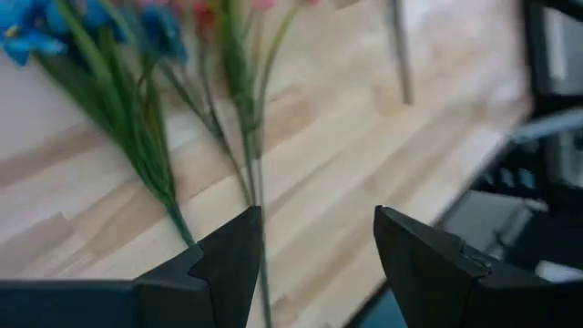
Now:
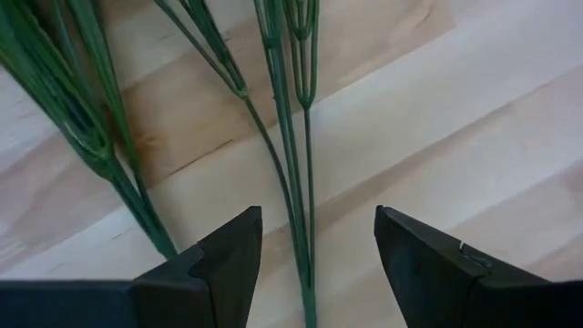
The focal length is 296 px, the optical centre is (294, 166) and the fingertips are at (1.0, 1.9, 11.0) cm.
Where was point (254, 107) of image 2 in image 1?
[233, 160]
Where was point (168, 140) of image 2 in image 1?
[187, 179]
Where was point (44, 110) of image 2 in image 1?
[134, 166]
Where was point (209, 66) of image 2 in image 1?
[213, 139]
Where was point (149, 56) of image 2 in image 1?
[180, 135]
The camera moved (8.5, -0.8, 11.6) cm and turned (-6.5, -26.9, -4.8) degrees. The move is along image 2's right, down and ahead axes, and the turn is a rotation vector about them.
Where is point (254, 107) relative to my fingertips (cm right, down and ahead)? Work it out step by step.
Same point in image 1: (233, 160)
Lens distortion: small
With the camera's turn undone = (233, 160) rotated by (6.5, 26.9, 4.8) degrees = (377, 126)
Parallax in x = 377 − 254 = 123 px
Pixels from centre = 377 − 294 = 83 px
Depth = (focal length × move right − pixels from centre × move ahead) ÷ parallax = (296 × 8.5 − 83 × 11.6) ÷ 123 = (2516 − 962.8) ÷ 123 = 1553.2 ÷ 123 = 12.6 cm
Right of the camera = (x − centre x) × depth ÷ focal length = (254 − 294) × 12.6 ÷ 296 = -1.7 cm
Down from the camera = (y − centre y) × depth ÷ focal length = (107 − 166) × 12.6 ÷ 296 = -2.5 cm
From the fingertips = (right, down, depth) − fingertips = (-1.7, -2.5, 12.6) − (1.0, 1.9, 11.0) = (-2.7, -4.4, 1.6) cm
Between the fingers? no
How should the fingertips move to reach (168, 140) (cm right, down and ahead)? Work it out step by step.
Same point in image 1: (187, 179)
Lens distortion: small
With the camera's turn undone = (187, 179) rotated by (6.5, 26.9, 4.8) degrees = (331, 142)
Parallax in x = 331 − 168 = 163 px
Pixels from centre = 331 − 294 = 37 px
Depth = (focal length × move right − pixels from centre × move ahead) ÷ parallax = (296 × 8.5 − 37 × 11.6) ÷ 163 = (2516 − 429.2) ÷ 163 = 2086.8 ÷ 163 = 12.8 cm
Right of the camera = (x − centre x) × depth ÷ focal length = (168 − 294) × 12.8 ÷ 296 = -5.4 cm
Down from the camera = (y − centre y) × depth ÷ focal length = (140 − 166) × 12.8 ÷ 296 = -1.1 cm
From the fingertips = (right, down, depth) − fingertips = (-5.4, -1.1, 12.8) − (1.0, 1.9, 11.0) = (-6.4, -3.0, 1.8) cm
Between the fingers? no
